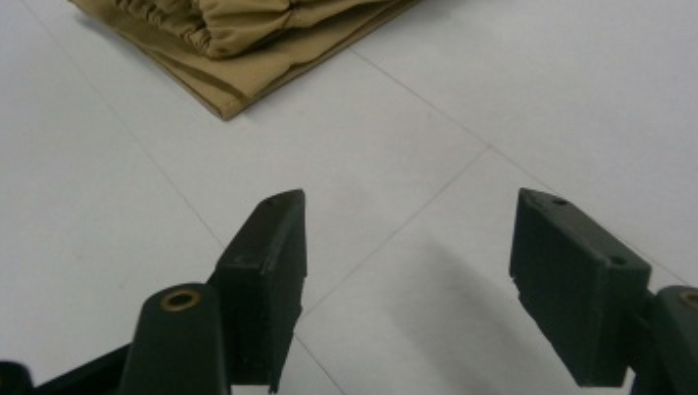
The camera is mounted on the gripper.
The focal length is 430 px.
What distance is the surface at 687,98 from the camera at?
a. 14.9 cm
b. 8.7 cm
a.
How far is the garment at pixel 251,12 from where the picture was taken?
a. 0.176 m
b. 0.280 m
a.
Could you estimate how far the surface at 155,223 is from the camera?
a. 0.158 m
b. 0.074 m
a.
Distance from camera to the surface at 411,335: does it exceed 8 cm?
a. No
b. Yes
b.
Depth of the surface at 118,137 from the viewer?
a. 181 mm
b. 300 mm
a.
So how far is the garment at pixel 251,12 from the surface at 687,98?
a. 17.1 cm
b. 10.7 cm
a.
